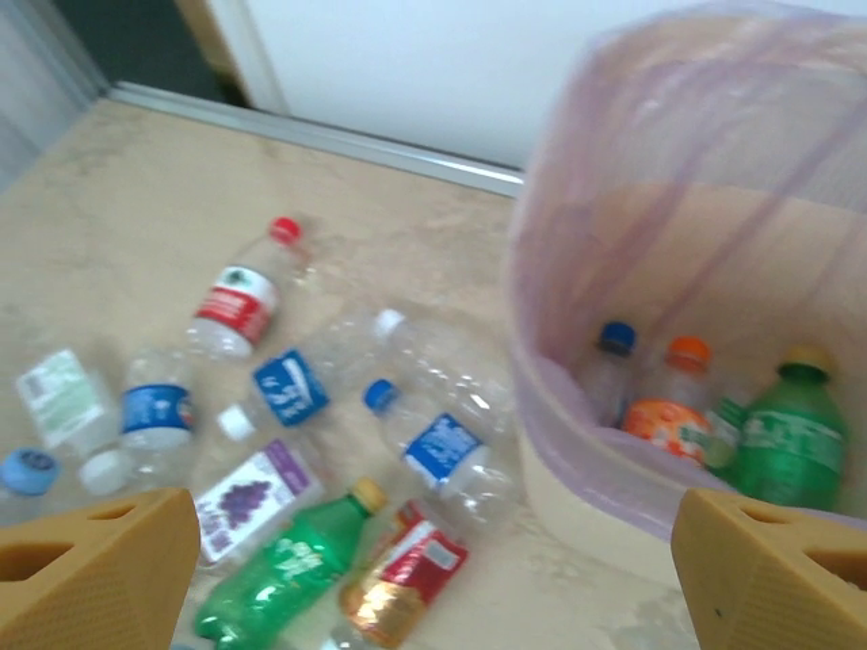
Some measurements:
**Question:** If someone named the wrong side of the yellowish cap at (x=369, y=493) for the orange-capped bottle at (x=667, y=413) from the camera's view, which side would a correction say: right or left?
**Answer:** right

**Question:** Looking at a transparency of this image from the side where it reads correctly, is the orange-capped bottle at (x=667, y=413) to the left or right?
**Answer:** right

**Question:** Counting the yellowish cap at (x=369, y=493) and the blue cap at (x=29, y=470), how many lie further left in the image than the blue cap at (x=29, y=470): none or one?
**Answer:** none

